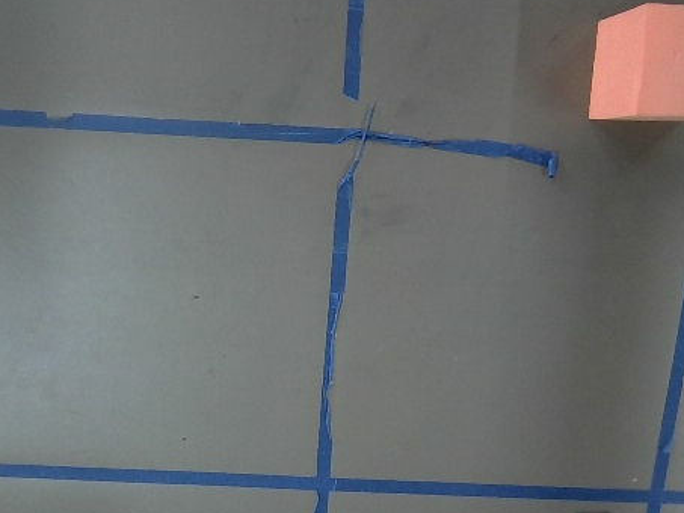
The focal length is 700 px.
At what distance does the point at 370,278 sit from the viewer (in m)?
0.46

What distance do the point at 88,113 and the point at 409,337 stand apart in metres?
0.25

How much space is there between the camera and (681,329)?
0.48m

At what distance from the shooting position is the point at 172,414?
0.47 m

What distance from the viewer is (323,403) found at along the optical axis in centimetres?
47.2

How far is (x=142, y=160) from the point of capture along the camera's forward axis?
1.433 ft

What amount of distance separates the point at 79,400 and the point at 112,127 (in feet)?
0.60

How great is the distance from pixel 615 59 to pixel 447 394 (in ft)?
0.76

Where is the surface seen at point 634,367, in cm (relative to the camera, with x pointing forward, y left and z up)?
(48.5, -19.8, -7.6)

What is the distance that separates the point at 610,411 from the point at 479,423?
91 mm

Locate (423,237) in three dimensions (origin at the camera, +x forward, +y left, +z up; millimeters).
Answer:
(459, -53, 12)

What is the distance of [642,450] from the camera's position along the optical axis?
0.49 metres

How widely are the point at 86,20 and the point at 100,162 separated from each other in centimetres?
8.5

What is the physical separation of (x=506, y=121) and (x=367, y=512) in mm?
280

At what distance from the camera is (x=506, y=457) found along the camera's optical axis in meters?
0.49

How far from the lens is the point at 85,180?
436 millimetres

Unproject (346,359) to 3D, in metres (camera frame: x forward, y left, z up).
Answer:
(0.468, -0.003, -0.069)

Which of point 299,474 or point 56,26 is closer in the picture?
point 56,26

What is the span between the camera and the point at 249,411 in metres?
0.47
